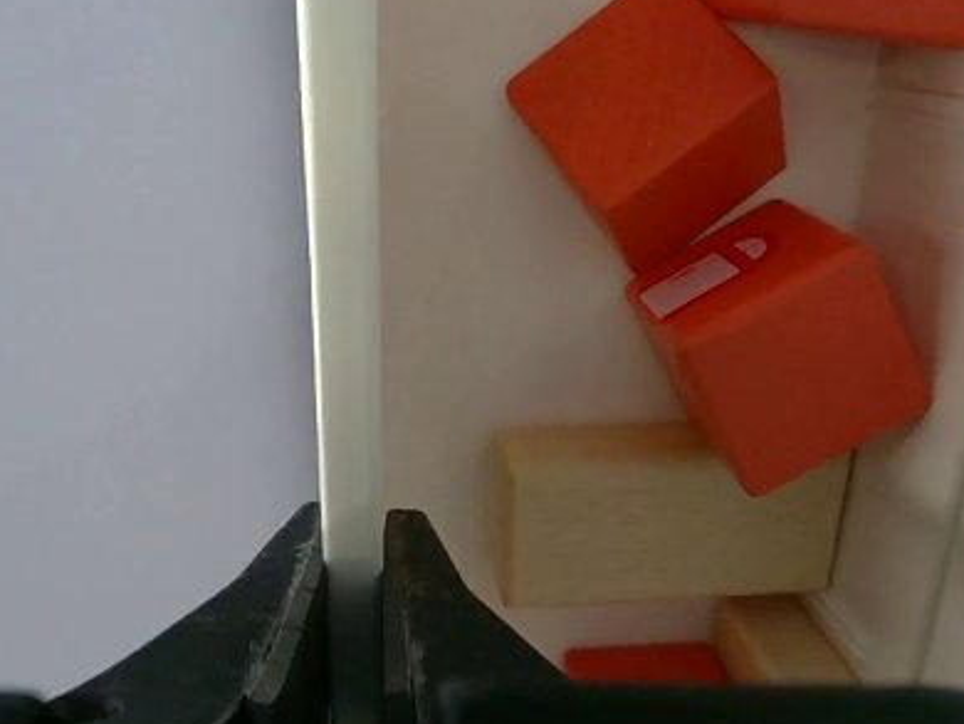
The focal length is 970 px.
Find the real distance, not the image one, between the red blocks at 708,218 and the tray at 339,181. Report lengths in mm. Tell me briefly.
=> Roughly 86 millimetres.
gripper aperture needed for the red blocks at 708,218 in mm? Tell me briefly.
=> Somewhere near 35 millimetres.
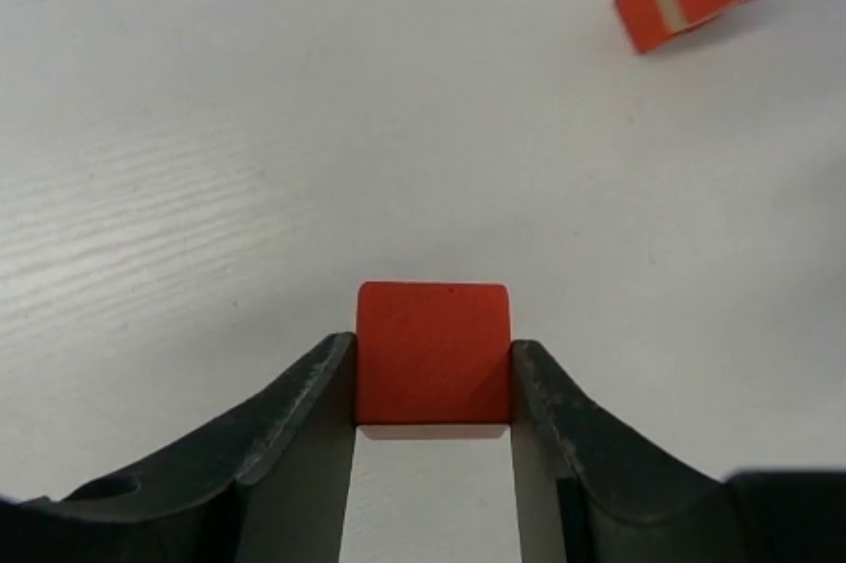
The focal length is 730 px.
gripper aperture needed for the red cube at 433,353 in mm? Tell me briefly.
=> Somewhere near 29 millimetres.
